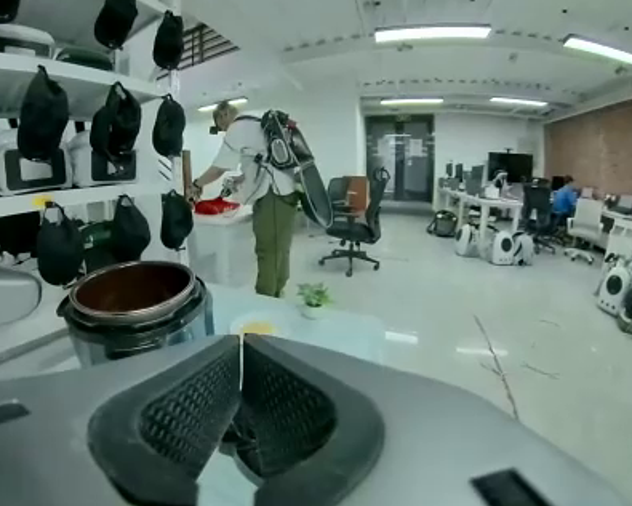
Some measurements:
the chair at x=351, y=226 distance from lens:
2.72m
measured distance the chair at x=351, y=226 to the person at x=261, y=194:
1.48m
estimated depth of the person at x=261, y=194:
1.42m
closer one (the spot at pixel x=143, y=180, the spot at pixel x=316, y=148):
the spot at pixel x=143, y=180
